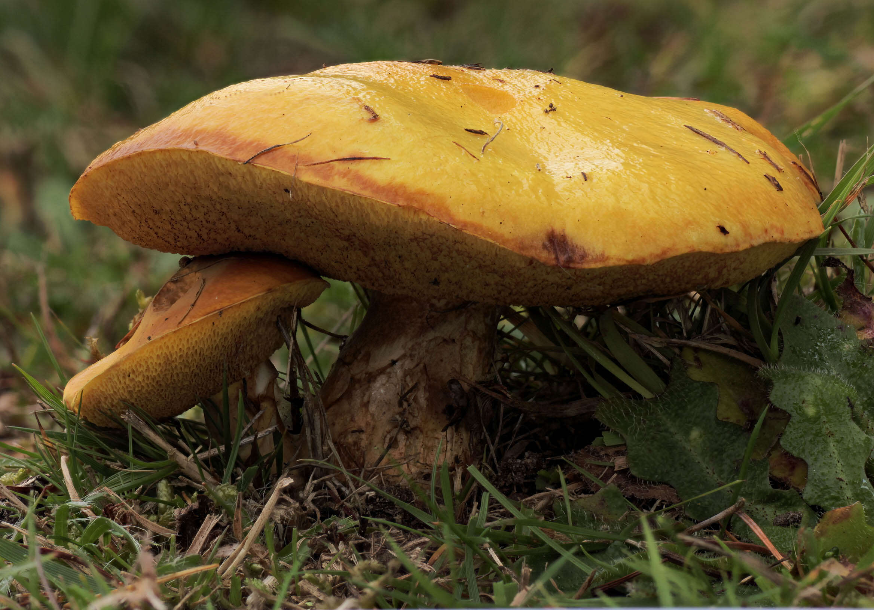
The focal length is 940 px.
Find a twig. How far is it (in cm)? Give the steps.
Location: (170, 449)
Opposite edges: (122, 413), (217, 484)
Span in pixels = sqrt((217 - 122)**2 + (484 - 413)**2) = 119 px
Real span ~ 1.7 cm
Distance from the camera = focal length * real span / span in pixels = 940 * 1.7 / 119 = 13.4 cm
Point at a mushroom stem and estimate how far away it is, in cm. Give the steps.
Location: (410, 386)
Opposite edges: (361, 473), (455, 302)
Span in pixels = sqrt((455 - 361)**2 + (473 - 302)**2) = 195 px
Real span ~ 3.0 cm
Distance from the camera = focal length * real span / span in pixels = 940 * 3.0 / 195 = 14.5 cm
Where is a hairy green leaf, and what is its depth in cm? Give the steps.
Location: (699, 454)
Opposite edges: (615, 400), (794, 532)
Span in pixels = sqrt((794 - 615)**2 + (532 - 400)**2) = 222 px
Real span ~ 3.1 cm
Distance from the camera = focal length * real span / span in pixels = 940 * 3.1 / 222 = 13.1 cm
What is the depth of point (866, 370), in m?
0.133
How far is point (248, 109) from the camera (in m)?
0.118
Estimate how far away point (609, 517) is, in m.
0.125
